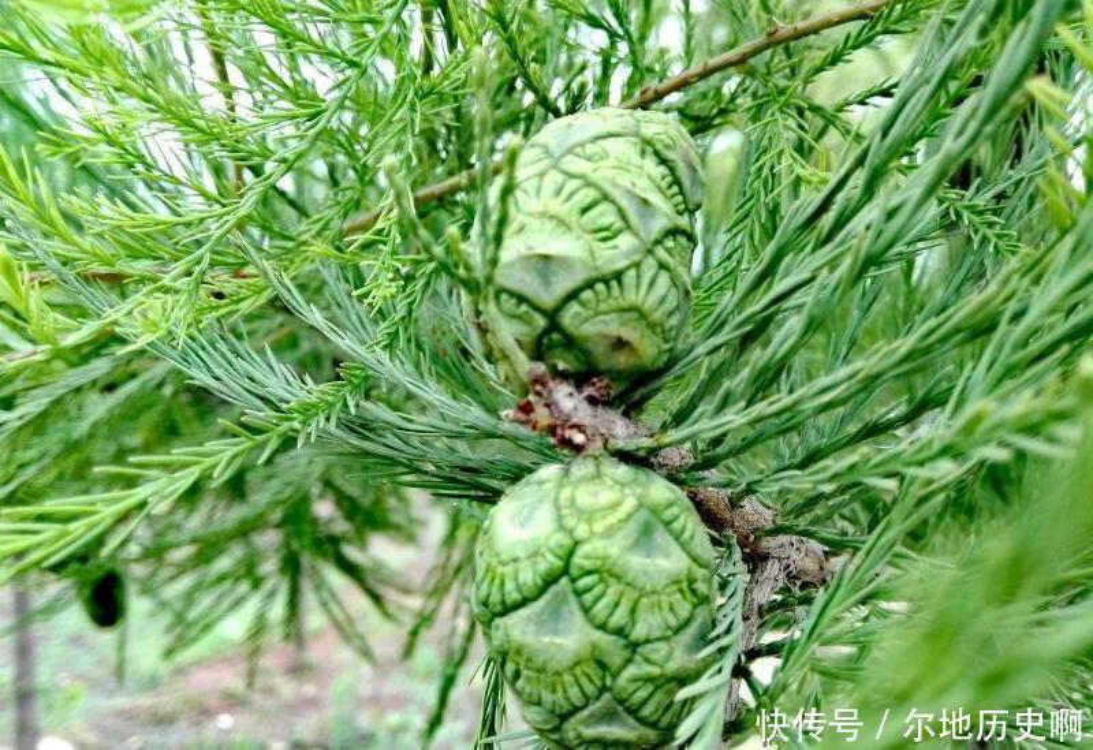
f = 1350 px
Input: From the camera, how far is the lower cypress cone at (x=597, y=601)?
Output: 0.115 m
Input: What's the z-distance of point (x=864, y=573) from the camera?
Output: 0.113 m
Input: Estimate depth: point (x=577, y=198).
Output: 0.120 m
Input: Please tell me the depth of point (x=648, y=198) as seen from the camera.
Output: 0.122 m
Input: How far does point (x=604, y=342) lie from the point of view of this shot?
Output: 0.122 m
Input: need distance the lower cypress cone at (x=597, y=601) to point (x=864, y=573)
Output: 0.022 m
